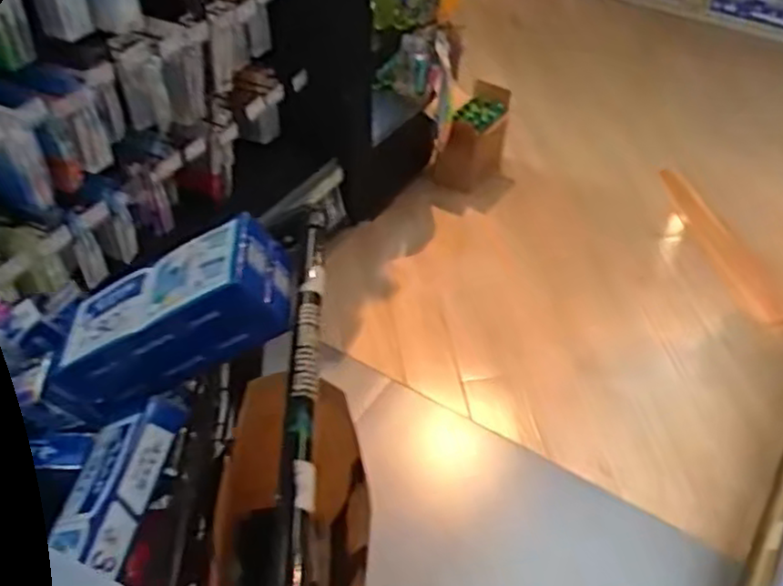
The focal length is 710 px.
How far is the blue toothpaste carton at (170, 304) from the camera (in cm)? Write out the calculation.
Edge pixels: (50, 385), (288, 264)
Real span ≈ 27.2 cm
Span in the image = sqrt((288 - 50)^2 + (385 - 264)^2) = 267 px
Depth = focal length * real span / span in the image = 710 * 27.2 / 267 = 72.3 cm
